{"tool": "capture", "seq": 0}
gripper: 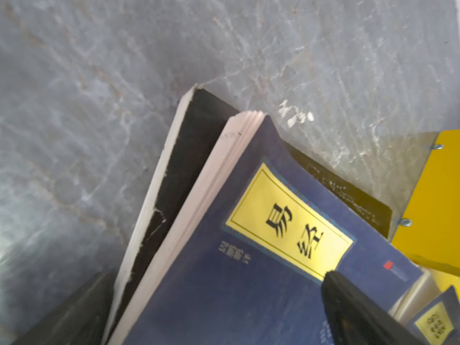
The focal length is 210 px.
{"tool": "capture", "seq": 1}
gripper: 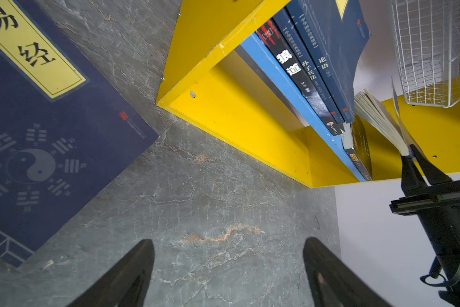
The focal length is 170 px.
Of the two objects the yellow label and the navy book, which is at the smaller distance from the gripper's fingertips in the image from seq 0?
the navy book
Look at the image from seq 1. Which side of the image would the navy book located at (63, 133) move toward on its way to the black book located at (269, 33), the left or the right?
right
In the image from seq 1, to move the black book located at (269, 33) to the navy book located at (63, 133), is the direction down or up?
down
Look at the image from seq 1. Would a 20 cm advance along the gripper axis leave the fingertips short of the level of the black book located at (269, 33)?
no
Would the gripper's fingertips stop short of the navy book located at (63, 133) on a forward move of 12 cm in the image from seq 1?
no
